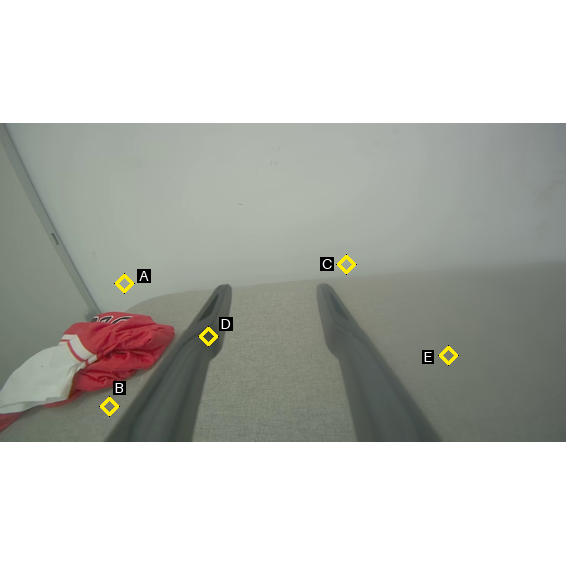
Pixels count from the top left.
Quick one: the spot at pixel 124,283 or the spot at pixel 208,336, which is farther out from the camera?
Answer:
Probably the spot at pixel 124,283.
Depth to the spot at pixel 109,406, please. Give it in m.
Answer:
It's roughly 0.251 m from the lens.
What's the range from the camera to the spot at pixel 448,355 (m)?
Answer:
0.244 m, roughly.
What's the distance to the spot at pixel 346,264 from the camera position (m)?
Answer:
Depth: 0.662 m.
